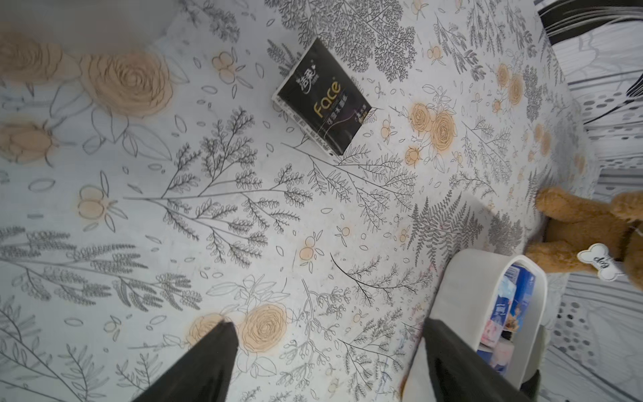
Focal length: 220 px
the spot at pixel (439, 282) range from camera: 30.1 centimetres
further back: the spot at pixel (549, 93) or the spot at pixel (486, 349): the spot at pixel (549, 93)
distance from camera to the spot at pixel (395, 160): 23.2 centimetres
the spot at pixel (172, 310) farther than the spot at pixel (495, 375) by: 8.9 centimetres
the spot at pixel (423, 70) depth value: 23.5 centimetres
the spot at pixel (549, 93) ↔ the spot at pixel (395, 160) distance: 37.4 centimetres
